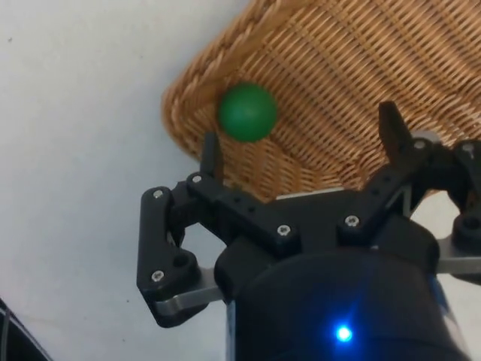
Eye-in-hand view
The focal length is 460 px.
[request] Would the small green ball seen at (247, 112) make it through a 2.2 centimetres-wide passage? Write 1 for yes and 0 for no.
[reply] 0
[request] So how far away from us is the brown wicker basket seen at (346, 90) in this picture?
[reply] The brown wicker basket seen at (346, 90) is at a depth of 35.1 centimetres.
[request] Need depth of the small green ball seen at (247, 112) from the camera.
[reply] The small green ball seen at (247, 112) sits 33.4 centimetres from the camera.
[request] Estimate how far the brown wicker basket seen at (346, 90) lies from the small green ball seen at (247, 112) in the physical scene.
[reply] From the small green ball seen at (247, 112) to the brown wicker basket seen at (346, 90) it is 8.0 centimetres.
